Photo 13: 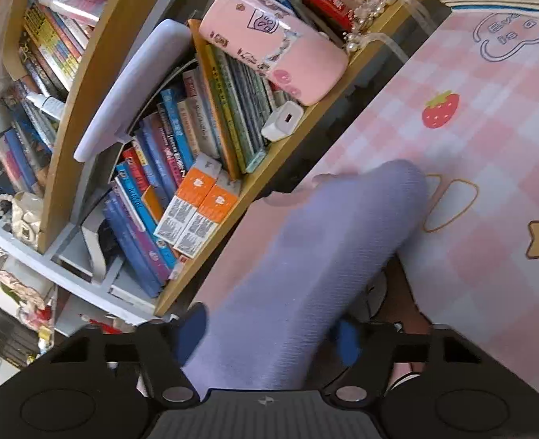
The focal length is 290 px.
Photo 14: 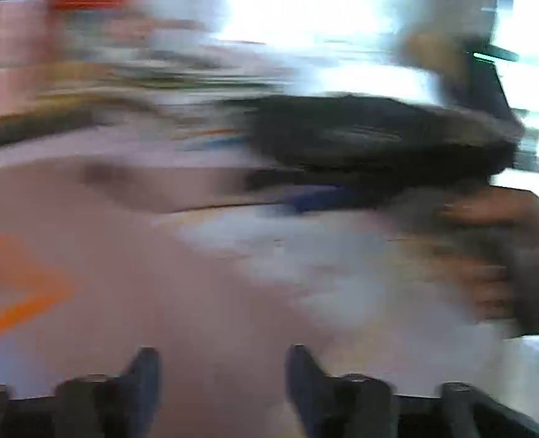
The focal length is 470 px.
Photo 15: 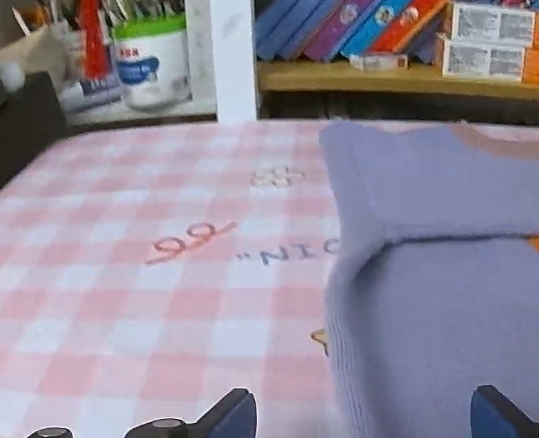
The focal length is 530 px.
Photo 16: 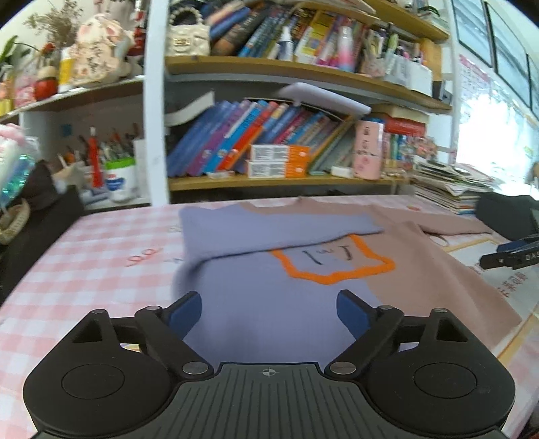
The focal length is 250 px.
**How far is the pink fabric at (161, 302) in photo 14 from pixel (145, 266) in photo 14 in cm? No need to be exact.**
5

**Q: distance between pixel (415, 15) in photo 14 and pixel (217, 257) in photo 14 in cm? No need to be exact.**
290

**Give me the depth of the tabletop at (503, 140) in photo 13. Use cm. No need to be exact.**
12

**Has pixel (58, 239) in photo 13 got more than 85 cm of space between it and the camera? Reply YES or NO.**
NO.

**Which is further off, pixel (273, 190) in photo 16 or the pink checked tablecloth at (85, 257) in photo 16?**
pixel (273, 190) in photo 16

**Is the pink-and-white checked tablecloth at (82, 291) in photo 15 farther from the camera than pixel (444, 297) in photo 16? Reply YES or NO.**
YES.

